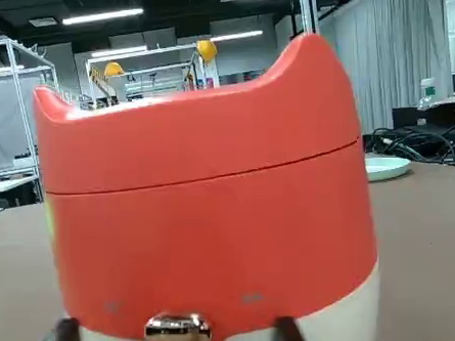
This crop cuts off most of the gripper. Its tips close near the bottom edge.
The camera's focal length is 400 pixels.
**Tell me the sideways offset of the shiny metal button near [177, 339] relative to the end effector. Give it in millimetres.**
1mm left.

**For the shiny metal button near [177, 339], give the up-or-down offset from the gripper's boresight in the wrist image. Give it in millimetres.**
3mm down.

